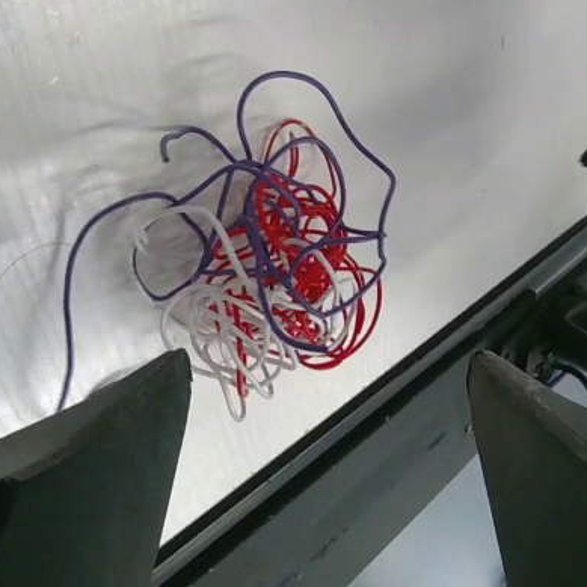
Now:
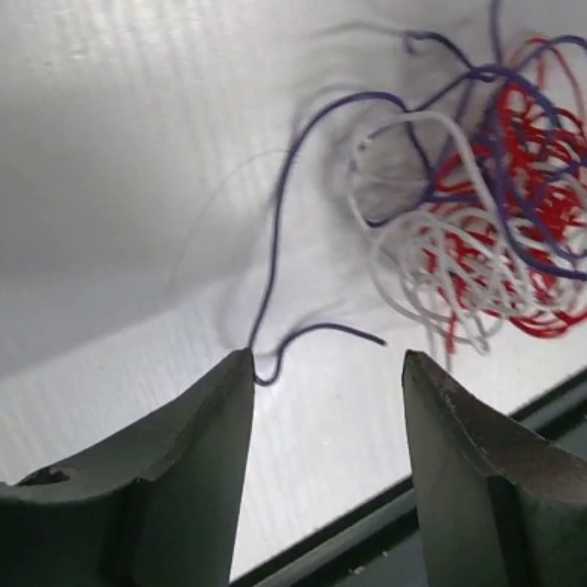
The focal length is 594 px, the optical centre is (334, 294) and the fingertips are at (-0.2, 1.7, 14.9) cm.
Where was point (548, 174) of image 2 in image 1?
[297, 250]
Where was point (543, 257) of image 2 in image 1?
[303, 315]
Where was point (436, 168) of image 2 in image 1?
[212, 243]
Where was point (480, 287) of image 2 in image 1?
[258, 342]
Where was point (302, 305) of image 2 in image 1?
[103, 363]
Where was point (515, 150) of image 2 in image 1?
[269, 231]
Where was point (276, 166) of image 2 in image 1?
[51, 258]
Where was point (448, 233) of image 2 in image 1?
[226, 301]
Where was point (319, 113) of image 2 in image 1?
[94, 217]
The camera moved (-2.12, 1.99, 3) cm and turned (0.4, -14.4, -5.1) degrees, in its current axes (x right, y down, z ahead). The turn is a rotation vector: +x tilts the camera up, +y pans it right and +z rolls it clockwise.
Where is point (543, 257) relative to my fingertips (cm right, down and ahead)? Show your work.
In image 1: (303, 315)
Lens distortion: small
Without the rotation = (303, 315) rotated by (-0.4, 14.4, 5.1) degrees = (452, 323)
Shift in x = 452 − 543 = -91 px
Pixels from centre = 452 − 334 = 118 px
Depth = (focal length × move right − pixels from centre × move ahead) ÷ shift = (594 × (-2.12) − 118 × 3) ÷ (-91) = (-1259.28 − 354) ÷ (-91) = -1613.28 ÷ (-91) = 17.7 cm
Right of the camera = (x − centre x) × depth ÷ focal length = (543 − 334) × 17.7 ÷ 594 = 6.2 cm
Down from the camera = (y − centre y) × depth ÷ focal length = (257 − 294) × 17.7 ÷ 594 = -1.1 cm
Offset = (right, down, depth) − fingertips = (6.2, -1.1, 17.7) − (-0.2, 1.7, 14.9) = (6.4, -2.8, 2.8) cm
Between the fingers? no
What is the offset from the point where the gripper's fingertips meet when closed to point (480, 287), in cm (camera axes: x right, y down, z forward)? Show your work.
In image 1: (258, 342)
Lens distortion: small
Without the rotation = (258, 342) rotated by (-0.4, 14.4, 5.1) degrees = (404, 346)
Shift in x = 404 − 480 = -76 px
Pixels from centre = 404 − 334 = 70 px
Depth = (focal length × move right − pixels from centre × move ahead) ÷ shift = (594 × (-2.12) − 70 × 3) ÷ (-76) = (-1259.28 − 210) ÷ (-76) = -1469.28 ÷ (-76) = 19.3 cm
Right of the camera = (x − centre x) × depth ÷ focal length = (480 − 334) × 19.3 ÷ 594 = 4.7 cm
Down from the camera = (y − centre y) × depth ÷ focal length = (287 − 294) × 19.3 ÷ 594 = -0.2 cm
Offset = (right, down, depth) − fingertips = (4.7, -0.2, 19.3) − (-0.2, 1.7, 14.9) = (4.9, -1.9, 4.4) cm
Between the fingers? no
